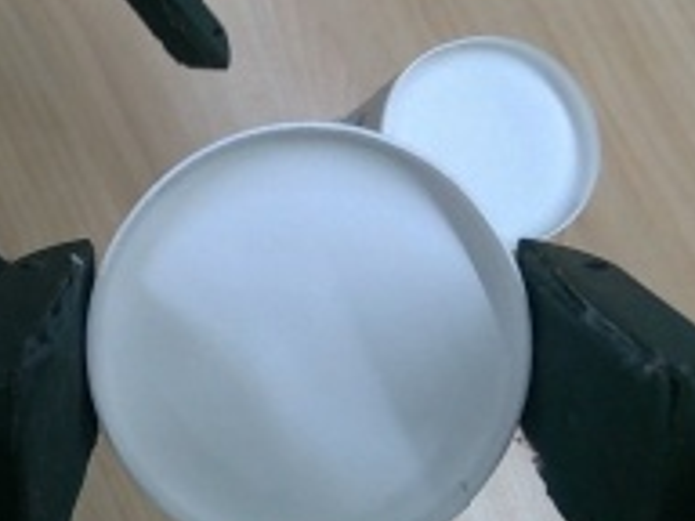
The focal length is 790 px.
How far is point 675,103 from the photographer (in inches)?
15.98

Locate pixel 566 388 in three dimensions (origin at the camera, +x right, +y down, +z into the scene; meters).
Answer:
(0.023, 0.014, 0.088)

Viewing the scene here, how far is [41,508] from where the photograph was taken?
71mm

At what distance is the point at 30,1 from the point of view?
0.35 metres

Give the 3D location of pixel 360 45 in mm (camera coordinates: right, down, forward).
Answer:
(5, -102, 377)

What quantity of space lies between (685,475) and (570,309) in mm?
21

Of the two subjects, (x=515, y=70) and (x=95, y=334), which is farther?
(x=515, y=70)

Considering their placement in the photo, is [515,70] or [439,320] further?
[515,70]

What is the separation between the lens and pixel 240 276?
0.09m

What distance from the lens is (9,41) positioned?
13.49 inches

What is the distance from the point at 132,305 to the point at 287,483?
2.7cm

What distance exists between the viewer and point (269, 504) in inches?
3.50

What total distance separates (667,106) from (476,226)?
348mm

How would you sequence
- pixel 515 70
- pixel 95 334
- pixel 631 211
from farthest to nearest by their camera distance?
pixel 631 211
pixel 515 70
pixel 95 334

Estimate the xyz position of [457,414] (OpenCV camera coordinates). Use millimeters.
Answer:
(12, 18, 92)

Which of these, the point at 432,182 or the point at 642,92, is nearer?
the point at 432,182

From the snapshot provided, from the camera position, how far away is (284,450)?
0.09 meters

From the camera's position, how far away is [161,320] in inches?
3.51

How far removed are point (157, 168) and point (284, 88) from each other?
0.07 meters

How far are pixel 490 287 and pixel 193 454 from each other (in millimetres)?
39

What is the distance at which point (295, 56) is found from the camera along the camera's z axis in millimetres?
370

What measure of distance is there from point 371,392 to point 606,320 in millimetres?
26

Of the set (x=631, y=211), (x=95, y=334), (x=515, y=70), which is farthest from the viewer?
(x=631, y=211)
